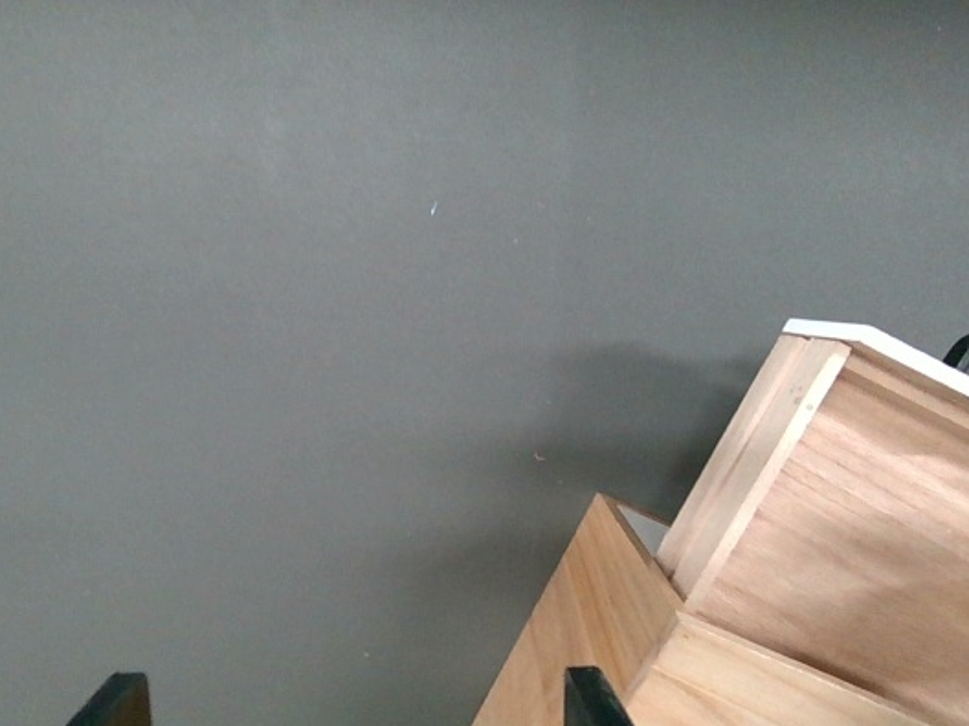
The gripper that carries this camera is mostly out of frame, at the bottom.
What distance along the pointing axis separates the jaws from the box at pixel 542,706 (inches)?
~12 in.
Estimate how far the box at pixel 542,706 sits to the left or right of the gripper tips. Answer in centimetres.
Right 10 cm.
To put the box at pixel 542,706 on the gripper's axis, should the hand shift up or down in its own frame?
Down.
